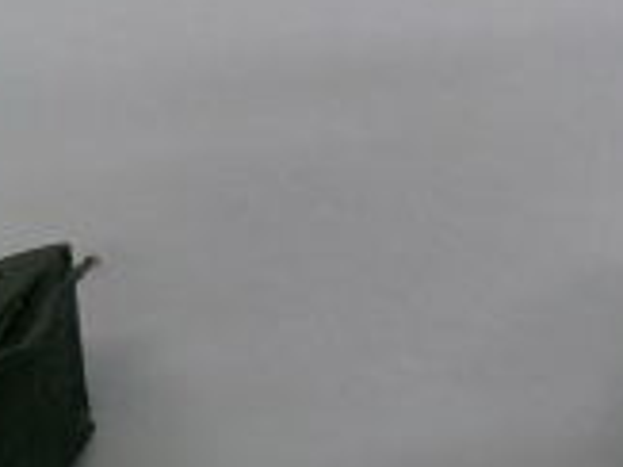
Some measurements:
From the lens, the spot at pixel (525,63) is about 16 cm away.
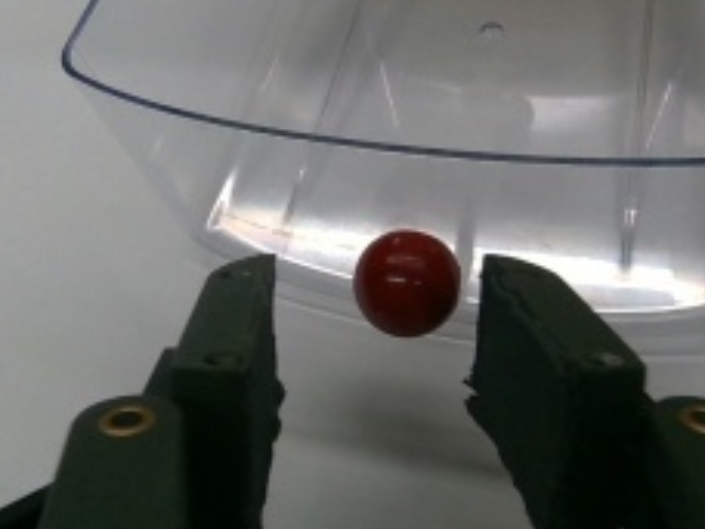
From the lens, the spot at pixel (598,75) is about 18 cm away.
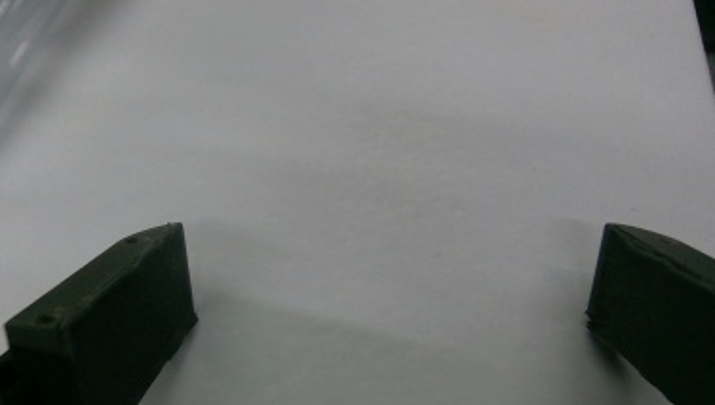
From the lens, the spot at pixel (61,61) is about 14 cm away.
